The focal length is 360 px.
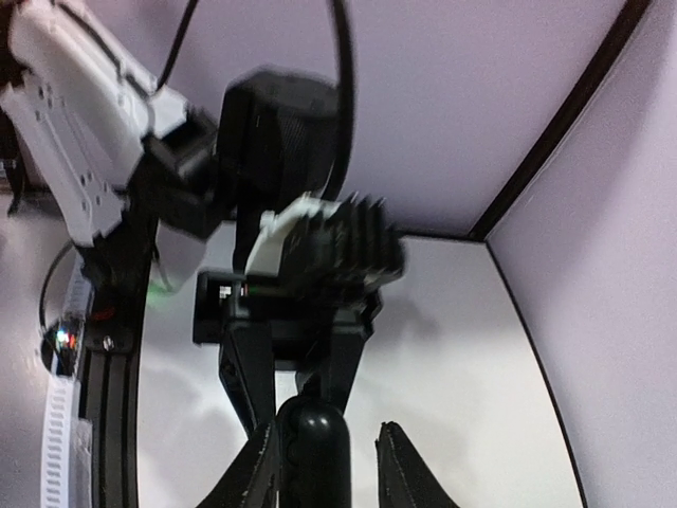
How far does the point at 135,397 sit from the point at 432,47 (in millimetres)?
648

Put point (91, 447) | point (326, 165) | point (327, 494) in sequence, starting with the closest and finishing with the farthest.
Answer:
point (327, 494) < point (326, 165) < point (91, 447)

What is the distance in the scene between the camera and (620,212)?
1.640ft

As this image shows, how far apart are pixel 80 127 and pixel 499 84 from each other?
0.63 meters

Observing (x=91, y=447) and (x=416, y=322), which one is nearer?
(x=91, y=447)

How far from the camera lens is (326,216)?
0.403 feet

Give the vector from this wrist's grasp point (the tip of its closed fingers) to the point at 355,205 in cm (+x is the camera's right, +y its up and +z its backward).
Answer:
(0.8, 6.8, -2.5)

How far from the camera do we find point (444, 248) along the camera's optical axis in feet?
2.49

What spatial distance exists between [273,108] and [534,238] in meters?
0.71

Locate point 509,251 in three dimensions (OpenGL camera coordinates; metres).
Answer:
(0.421, 0.007, -0.776)

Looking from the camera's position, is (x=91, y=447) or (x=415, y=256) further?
(x=415, y=256)

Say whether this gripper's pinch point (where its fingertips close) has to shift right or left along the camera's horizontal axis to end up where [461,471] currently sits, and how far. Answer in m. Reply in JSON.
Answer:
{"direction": "right", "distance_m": 0.198}

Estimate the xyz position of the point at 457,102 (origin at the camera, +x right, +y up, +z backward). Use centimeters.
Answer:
(22.2, 26.4, -56.3)

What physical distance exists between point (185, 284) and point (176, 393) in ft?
0.57

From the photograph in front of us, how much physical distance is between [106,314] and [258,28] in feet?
1.47

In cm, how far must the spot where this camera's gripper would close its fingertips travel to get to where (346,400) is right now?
7.4

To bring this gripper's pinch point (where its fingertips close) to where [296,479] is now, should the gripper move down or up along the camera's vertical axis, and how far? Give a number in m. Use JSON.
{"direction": "down", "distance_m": 0.042}

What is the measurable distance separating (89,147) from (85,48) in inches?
5.21

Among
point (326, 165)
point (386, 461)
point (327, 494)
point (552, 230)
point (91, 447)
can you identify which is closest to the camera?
point (386, 461)

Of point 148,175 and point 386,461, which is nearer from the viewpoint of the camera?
point 386,461

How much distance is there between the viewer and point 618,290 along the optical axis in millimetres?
497

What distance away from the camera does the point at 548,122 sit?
619 mm

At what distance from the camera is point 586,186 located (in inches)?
22.61

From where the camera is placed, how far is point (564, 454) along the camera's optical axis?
0.51m

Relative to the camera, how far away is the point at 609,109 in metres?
0.51

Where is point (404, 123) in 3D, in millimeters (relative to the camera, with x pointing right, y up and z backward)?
(129, 226, -587)

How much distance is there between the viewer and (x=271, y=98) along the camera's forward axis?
0.581 feet
